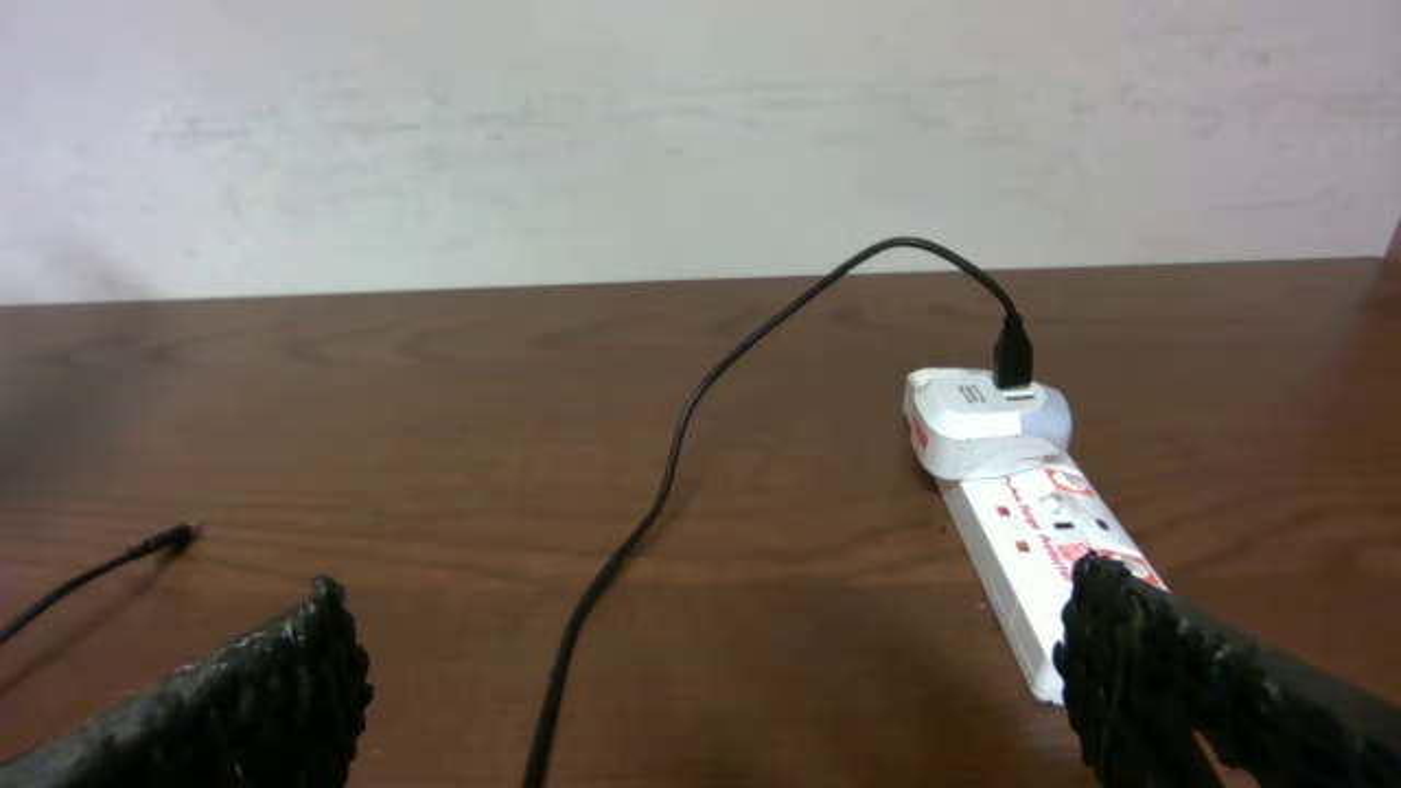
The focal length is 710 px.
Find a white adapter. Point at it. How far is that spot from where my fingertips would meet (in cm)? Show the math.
Where the fingertips would meet: at (692, 651), depth: about 9.5 cm
White adapter: at (990, 434), depth: about 32.0 cm
Forward = object depth - fingertip depth = 32.0 - 9.5 = 22.5 cm
Right of the fingertips: about 13.4 cm
Down from the fingertips: about -1.5 cm
Straight-line distance = sqrt(forward^2 + right^2 + down^2) = sqrt(22.5^2 + 13.4^2 + (-1.5)^2) = 26.2 cm
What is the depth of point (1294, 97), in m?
0.533
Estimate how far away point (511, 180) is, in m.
0.583
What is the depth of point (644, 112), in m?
0.553
